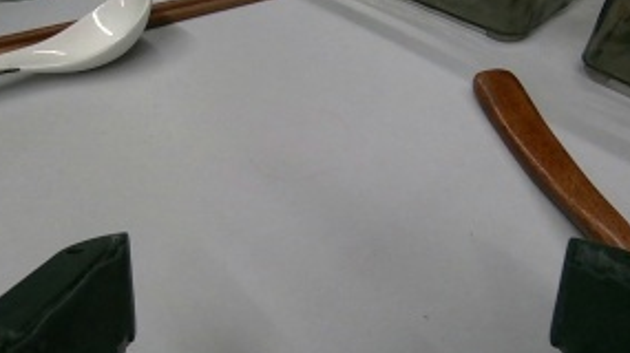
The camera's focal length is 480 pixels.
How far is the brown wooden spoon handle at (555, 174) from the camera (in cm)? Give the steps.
Actual span ≈ 1.3 cm
Edge pixels: (540, 187), (573, 161)
Span in pixels = √((573 - 540)² + (187 - 161)²) = 42 px
Distance = focal length × actual span / span in pixels = 480 × 1.3 / 42 = 14.9 cm
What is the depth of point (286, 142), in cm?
18.1
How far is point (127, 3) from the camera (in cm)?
22.2
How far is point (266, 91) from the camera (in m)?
0.201
